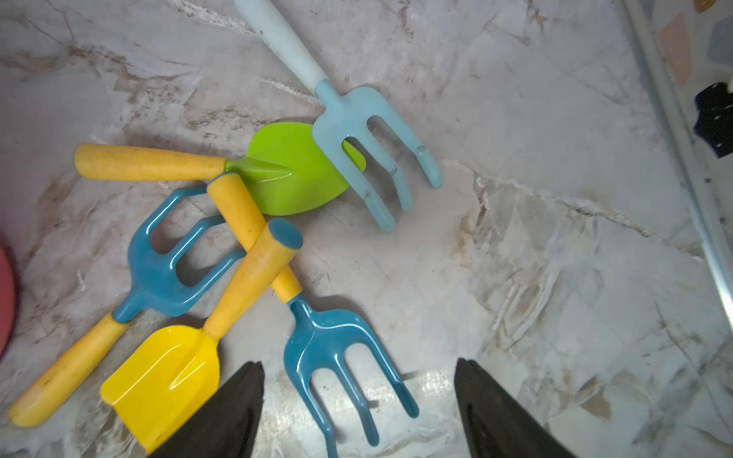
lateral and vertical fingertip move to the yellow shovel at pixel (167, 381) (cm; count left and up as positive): 15.7, -10.7
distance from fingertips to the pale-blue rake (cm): 16.5
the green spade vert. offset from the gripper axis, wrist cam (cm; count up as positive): 3.3
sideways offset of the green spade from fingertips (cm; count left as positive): 5.5
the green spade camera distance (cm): 20.8
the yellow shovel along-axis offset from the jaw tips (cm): 6.9
